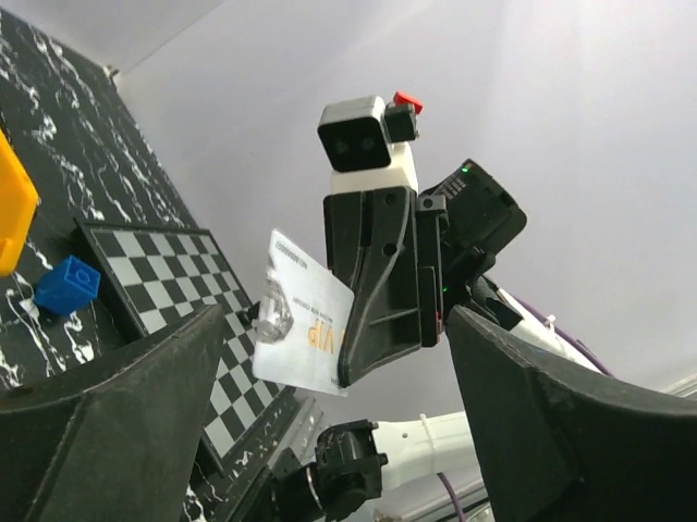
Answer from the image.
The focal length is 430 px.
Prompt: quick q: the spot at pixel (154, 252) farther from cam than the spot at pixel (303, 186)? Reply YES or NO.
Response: NO

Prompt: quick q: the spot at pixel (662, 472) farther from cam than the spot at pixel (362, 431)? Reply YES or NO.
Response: NO

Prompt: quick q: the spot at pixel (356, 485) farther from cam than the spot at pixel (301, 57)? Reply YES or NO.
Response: NO

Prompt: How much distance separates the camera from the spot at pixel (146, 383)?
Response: 0.091 m

